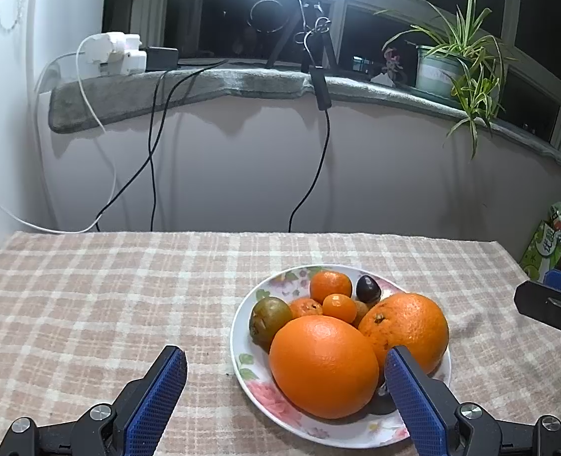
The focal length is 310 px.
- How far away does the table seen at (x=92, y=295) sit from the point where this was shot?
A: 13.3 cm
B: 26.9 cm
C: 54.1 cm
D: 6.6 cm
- B
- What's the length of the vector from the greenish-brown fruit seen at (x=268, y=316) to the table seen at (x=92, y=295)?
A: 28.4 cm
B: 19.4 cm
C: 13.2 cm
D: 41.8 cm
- B
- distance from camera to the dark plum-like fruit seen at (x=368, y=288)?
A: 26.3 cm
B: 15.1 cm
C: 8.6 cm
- A
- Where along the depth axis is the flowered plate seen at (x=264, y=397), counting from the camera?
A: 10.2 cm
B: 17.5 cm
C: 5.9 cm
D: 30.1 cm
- B
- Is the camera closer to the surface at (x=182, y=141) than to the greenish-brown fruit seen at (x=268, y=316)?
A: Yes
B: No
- B
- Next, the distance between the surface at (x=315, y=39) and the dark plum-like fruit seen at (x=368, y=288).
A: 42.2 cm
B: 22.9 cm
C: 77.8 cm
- A
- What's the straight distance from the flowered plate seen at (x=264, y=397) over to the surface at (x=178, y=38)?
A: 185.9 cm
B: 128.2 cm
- B
